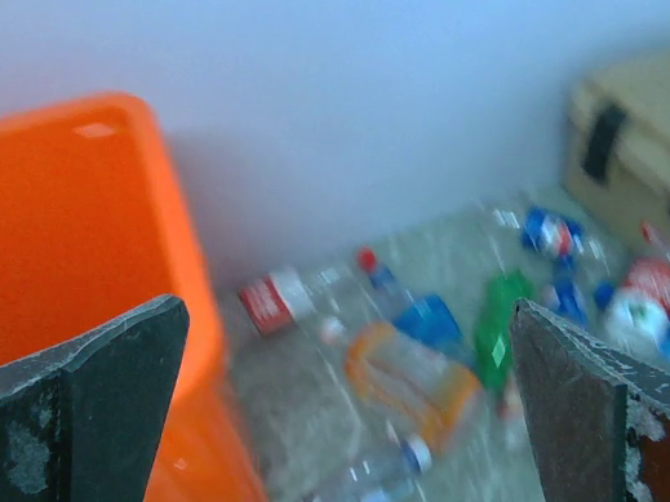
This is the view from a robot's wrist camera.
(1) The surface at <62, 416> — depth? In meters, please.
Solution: About 0.093 meters
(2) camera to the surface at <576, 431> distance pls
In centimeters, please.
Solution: About 9.8 centimeters
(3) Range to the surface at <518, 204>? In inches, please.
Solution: About 33.6 inches
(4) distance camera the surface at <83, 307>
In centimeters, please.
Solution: About 58.0 centimeters
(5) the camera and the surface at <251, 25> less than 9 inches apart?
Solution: No
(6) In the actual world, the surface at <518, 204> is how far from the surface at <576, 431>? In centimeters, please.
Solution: About 79.9 centimeters
